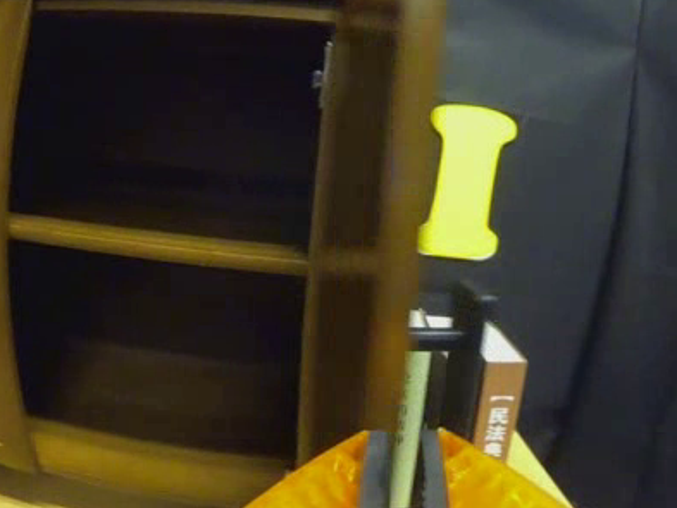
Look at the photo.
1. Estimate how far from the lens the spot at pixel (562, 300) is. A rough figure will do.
about 103cm
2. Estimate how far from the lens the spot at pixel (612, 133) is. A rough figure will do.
about 95cm
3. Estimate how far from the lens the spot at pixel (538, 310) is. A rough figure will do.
about 103cm
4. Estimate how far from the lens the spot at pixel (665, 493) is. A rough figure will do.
about 82cm
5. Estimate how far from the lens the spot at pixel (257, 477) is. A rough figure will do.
about 59cm
